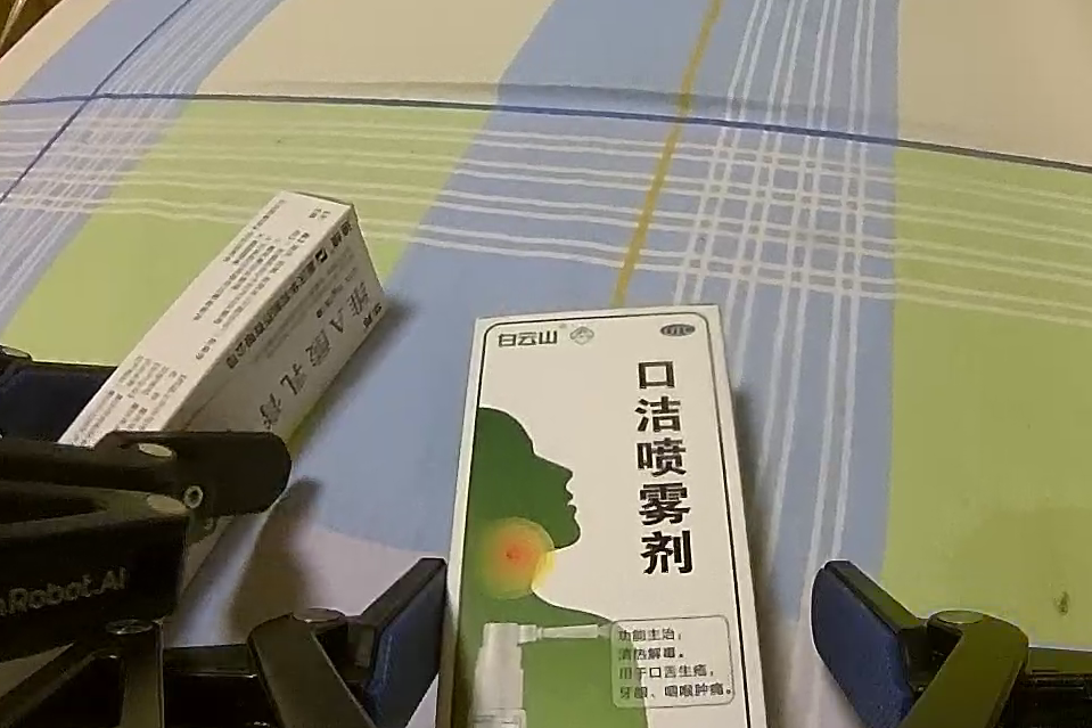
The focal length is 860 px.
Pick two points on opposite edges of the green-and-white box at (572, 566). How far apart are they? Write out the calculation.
Physical size ~ 4.8 cm
Endpoints: (449, 574), (748, 555)
Size in pixels = sqrt((748 - 449)**2 + (574 - 555)**2) = 300 px
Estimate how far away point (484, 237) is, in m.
0.257
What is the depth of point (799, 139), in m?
0.279
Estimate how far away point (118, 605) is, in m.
0.105
